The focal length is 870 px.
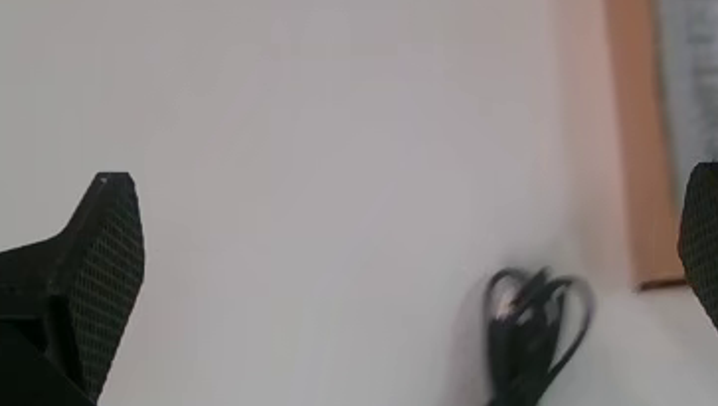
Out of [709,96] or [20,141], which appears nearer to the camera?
[20,141]

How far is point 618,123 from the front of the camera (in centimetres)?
42.2

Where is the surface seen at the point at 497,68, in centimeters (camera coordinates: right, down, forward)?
(6.6, -6.5, 41.1)

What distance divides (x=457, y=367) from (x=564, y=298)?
60 mm

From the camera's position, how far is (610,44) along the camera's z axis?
1.409 ft

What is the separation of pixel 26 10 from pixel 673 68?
308mm

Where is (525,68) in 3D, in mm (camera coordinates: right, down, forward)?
(80, -65, 415)

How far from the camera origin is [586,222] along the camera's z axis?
408 mm

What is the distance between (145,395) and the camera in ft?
1.109

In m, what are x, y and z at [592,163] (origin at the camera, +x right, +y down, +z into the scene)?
(0.112, -0.019, 0.415)

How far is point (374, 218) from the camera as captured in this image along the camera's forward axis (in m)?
0.379

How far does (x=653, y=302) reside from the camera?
0.408 metres

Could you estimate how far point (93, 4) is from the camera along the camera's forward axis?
1.194 ft

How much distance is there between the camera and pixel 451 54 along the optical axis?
0.406 metres

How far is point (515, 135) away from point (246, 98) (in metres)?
0.128

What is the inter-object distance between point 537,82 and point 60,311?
337 mm

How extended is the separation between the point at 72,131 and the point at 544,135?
215mm

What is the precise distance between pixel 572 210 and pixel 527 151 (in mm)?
35

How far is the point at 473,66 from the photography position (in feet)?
1.337
